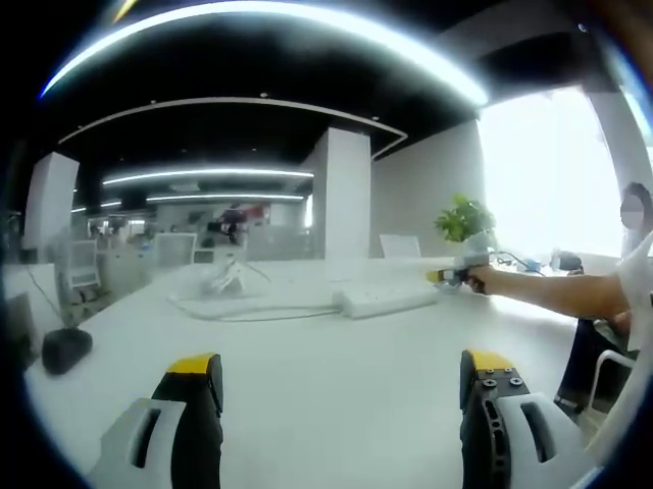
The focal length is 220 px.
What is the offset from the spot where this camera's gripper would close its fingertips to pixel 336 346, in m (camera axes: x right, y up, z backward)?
(0.003, -0.060, -0.116)

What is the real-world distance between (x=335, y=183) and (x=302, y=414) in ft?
10.005

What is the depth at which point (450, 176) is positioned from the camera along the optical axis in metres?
2.381

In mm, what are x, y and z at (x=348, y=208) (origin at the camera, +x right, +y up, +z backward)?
(185, 665, -3072)

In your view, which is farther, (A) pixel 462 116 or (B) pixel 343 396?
(A) pixel 462 116

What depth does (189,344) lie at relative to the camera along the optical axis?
0.201 metres

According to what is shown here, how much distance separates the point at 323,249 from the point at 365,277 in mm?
2385

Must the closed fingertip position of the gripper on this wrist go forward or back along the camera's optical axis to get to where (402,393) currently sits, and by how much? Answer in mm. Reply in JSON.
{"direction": "forward", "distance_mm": 24}

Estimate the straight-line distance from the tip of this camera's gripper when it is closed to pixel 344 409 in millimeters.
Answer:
69

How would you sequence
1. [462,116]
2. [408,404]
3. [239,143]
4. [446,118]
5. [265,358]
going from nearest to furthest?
[408,404], [265,358], [462,116], [446,118], [239,143]

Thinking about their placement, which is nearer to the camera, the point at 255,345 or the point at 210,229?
the point at 255,345

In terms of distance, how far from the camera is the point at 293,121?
2.730 metres

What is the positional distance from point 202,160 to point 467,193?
4667 mm

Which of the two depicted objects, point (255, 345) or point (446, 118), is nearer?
point (255, 345)

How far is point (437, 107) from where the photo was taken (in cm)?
209.4

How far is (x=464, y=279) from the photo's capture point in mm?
460

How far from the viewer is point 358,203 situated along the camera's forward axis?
311.4 cm

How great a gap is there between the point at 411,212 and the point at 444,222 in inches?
90.62

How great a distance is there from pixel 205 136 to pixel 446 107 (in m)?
3.666

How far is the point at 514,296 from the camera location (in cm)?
31.9

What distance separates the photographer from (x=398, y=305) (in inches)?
14.08

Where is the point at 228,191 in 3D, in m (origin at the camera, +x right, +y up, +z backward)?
(-2.345, 1.382, -4.147)

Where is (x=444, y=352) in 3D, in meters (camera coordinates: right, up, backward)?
(0.126, -0.114, -0.208)

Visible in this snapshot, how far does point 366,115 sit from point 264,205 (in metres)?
2.925

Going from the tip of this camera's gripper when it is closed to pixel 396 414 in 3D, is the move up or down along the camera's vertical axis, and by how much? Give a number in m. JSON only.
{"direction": "down", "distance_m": 0.069}

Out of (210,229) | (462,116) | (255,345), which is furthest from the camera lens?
(210,229)

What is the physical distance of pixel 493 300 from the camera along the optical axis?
388mm
